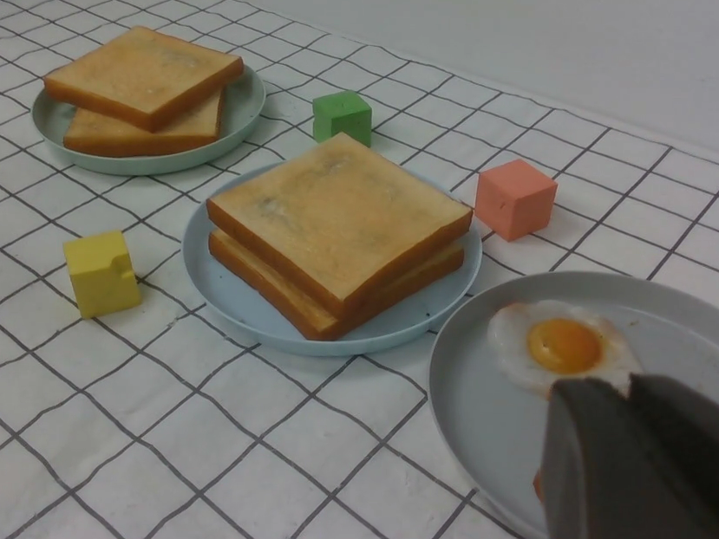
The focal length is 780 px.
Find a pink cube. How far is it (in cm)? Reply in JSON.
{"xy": [514, 201], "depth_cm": 50.0}
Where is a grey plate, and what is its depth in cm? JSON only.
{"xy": [696, 347], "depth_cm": 44.0}
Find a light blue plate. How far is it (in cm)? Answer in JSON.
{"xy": [418, 314], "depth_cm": 46.5}
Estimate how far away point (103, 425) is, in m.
0.408
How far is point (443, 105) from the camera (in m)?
0.662
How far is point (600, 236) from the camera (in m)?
0.521
